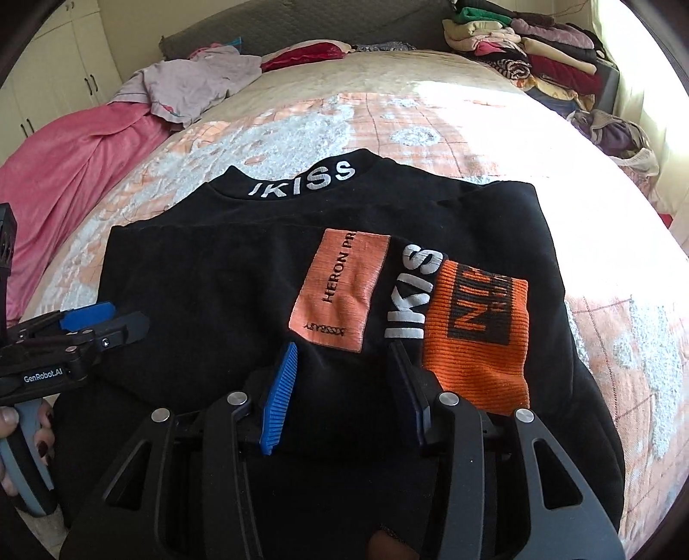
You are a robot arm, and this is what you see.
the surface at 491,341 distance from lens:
10.5 centimetres
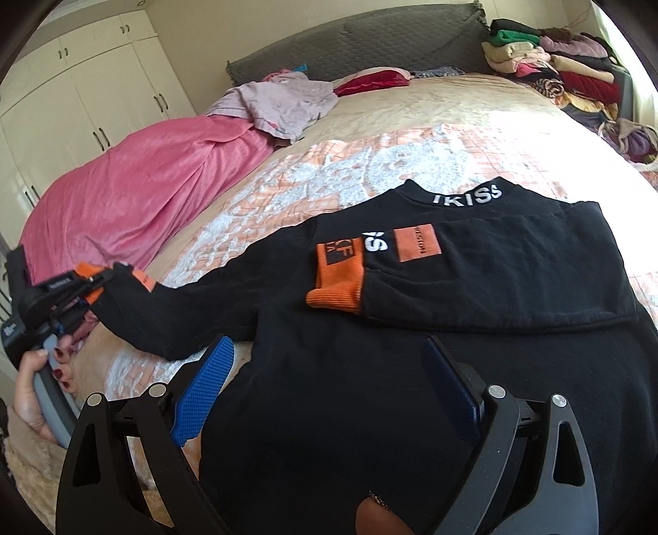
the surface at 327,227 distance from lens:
30.1 centimetres
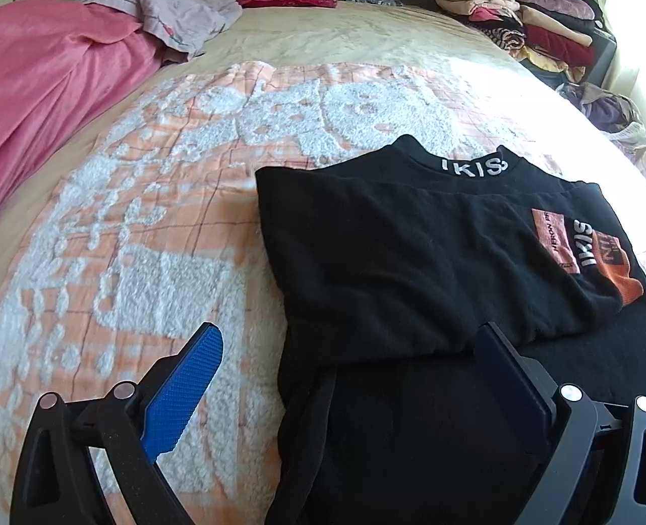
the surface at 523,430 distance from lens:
6.2 centimetres
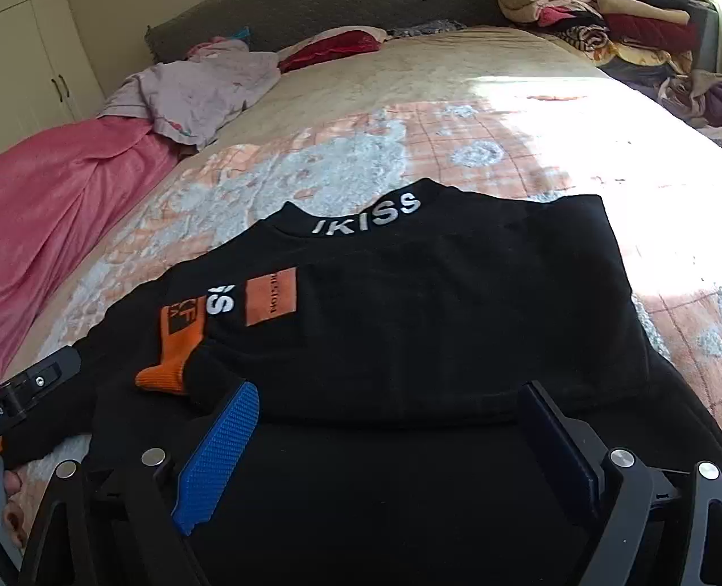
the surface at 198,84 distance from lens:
81.6 centimetres
